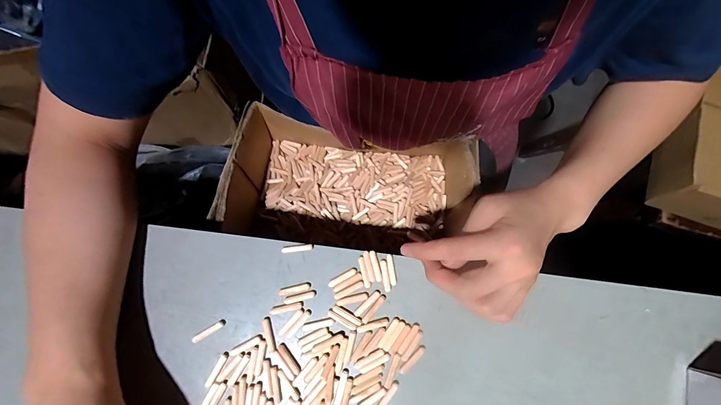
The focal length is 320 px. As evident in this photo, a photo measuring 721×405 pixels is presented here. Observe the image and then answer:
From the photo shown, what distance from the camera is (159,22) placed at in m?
0.250

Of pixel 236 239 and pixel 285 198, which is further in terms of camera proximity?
pixel 285 198

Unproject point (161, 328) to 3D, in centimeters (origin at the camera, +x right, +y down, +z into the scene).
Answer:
(-18.5, 11.8, 29.9)

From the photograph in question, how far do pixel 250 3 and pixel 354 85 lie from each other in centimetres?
9.8

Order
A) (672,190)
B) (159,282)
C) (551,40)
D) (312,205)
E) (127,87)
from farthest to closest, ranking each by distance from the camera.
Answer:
(672,190) → (312,205) → (159,282) → (127,87) → (551,40)

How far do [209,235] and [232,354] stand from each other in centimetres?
11.4

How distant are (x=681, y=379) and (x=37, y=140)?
62.4 centimetres

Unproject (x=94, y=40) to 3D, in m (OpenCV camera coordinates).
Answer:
(-0.202, -0.123, 0.244)

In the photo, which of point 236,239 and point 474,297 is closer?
point 474,297

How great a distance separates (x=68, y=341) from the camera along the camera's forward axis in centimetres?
25.1

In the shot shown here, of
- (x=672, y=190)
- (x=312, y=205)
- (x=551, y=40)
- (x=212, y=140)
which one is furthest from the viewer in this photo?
(x=212, y=140)

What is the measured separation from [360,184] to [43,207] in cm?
33.2

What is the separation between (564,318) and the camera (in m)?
0.306

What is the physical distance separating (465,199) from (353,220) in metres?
0.152

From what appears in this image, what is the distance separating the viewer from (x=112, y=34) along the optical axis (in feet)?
0.812

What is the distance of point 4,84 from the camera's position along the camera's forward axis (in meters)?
0.472

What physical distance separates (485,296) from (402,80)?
188 mm

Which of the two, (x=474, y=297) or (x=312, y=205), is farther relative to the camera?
(x=312, y=205)

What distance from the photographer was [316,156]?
490mm

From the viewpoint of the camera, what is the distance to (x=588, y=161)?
30.5 cm

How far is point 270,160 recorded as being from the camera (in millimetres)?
505

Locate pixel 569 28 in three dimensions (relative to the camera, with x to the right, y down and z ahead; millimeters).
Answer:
(151, -125, 231)

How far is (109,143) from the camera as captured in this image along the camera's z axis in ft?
1.002
